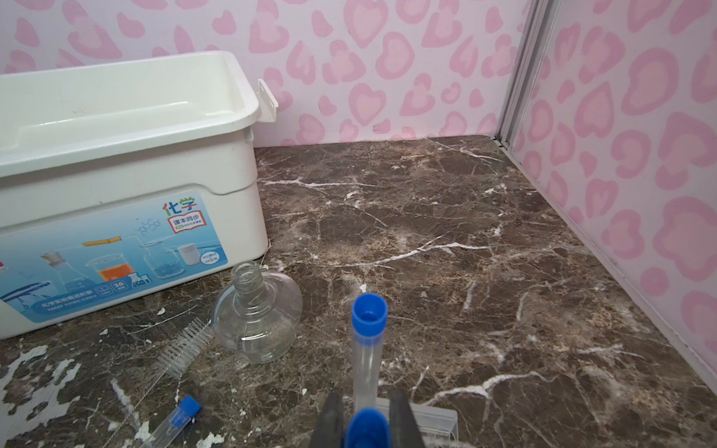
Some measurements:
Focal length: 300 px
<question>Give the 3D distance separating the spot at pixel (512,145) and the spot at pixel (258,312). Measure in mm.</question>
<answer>614</answer>
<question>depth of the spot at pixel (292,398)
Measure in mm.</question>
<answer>258</answer>
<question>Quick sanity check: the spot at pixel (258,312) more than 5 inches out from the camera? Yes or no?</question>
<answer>yes</answer>
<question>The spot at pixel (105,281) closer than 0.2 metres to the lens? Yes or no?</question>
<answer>no</answer>
